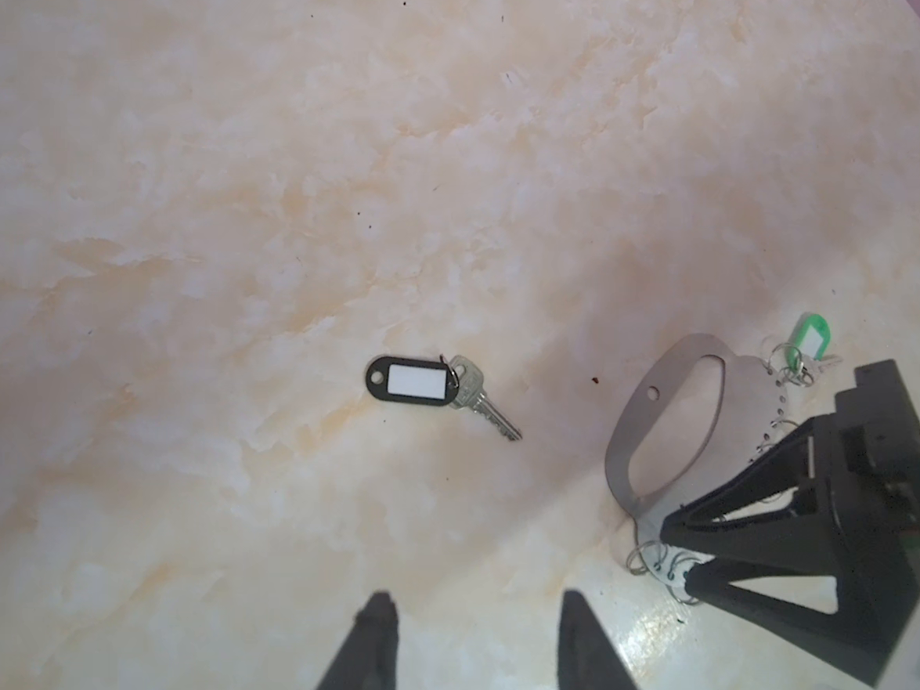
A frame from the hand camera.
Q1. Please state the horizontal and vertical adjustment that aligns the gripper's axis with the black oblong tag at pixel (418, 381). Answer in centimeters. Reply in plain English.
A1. The sideways and vertical offset from the gripper's axis to the black oblong tag at pixel (418, 381) is 2.5cm left and 6.2cm down.

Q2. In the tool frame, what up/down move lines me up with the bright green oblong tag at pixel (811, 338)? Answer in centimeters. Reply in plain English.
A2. The up/down offset of the bright green oblong tag at pixel (811, 338) from the tool axis, in the gripper's own frame, is 8.4cm down.

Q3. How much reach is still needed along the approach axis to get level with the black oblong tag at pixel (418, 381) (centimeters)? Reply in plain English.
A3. The approach-axis offset between the TCP and the black oblong tag at pixel (418, 381) is 17.2cm.

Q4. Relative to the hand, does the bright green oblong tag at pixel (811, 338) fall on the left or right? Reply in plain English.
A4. To center on the bright green oblong tag at pixel (811, 338), the arm must translate right.

